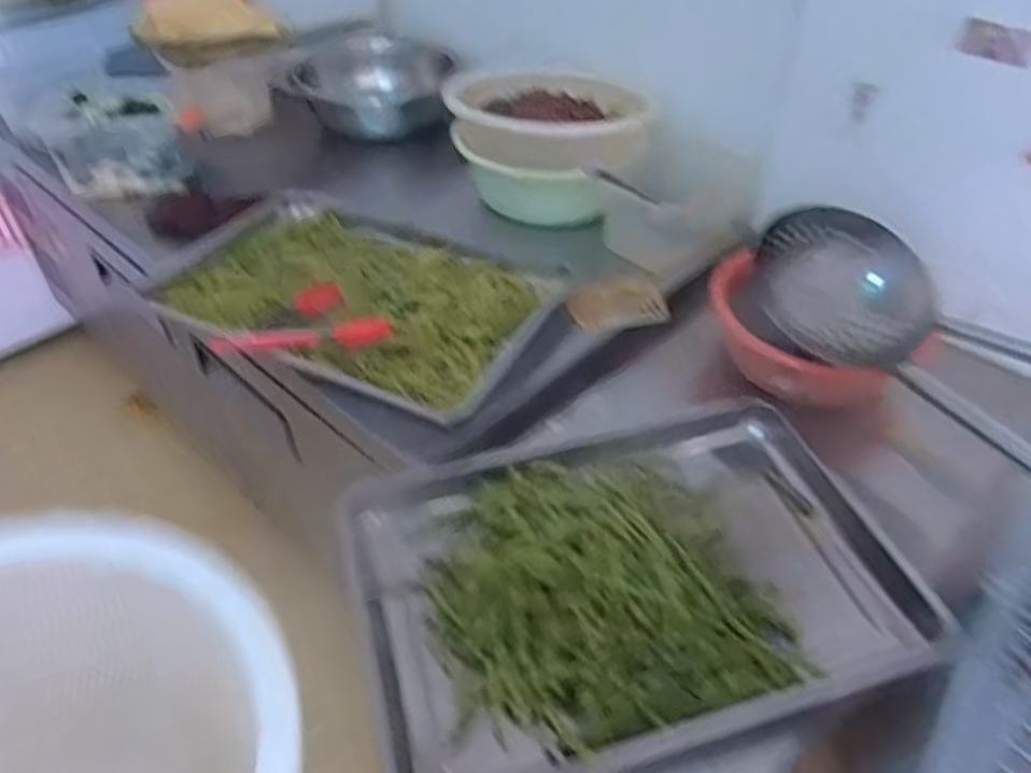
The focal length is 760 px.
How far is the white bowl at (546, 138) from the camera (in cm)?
125.8
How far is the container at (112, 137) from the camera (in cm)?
127.5
